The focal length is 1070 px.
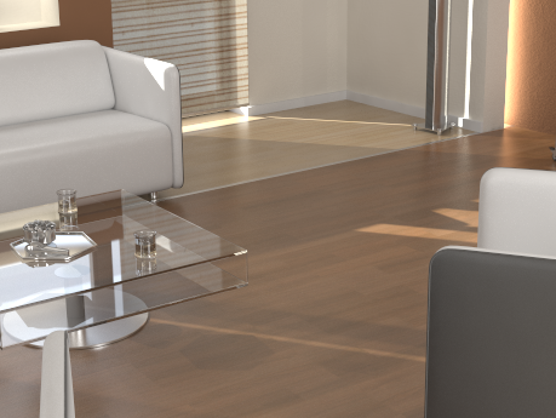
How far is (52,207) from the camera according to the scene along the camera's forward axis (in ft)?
13.5

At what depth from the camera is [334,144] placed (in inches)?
243

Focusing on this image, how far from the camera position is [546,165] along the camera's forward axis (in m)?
5.72

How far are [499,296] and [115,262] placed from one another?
1.41m

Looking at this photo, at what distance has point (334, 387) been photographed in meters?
3.37

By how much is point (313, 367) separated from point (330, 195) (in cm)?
185

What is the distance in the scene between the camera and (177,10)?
6.39 metres

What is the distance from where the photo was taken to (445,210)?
5.03 m

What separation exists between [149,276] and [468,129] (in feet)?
11.3

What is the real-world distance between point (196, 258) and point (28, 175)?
1415mm

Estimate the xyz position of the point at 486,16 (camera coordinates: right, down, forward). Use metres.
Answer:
(1.17, -1.09, 6.21)

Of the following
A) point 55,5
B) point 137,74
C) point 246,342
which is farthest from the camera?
point 55,5

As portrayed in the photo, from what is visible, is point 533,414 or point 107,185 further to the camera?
point 107,185

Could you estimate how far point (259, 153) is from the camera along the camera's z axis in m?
6.02

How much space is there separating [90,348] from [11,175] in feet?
4.28

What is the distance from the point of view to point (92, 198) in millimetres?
4237

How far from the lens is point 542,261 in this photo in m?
2.56

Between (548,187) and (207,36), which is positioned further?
(207,36)

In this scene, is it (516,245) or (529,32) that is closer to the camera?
(516,245)

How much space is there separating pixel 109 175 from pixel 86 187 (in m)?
0.13

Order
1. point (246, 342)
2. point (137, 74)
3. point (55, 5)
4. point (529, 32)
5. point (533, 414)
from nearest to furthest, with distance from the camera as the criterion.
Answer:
point (533, 414)
point (246, 342)
point (137, 74)
point (55, 5)
point (529, 32)

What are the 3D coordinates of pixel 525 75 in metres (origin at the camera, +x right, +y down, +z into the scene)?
(1.42, -0.77, 6.40)

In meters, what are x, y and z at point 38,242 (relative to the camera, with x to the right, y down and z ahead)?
(-0.82, 0.12, 3.64)
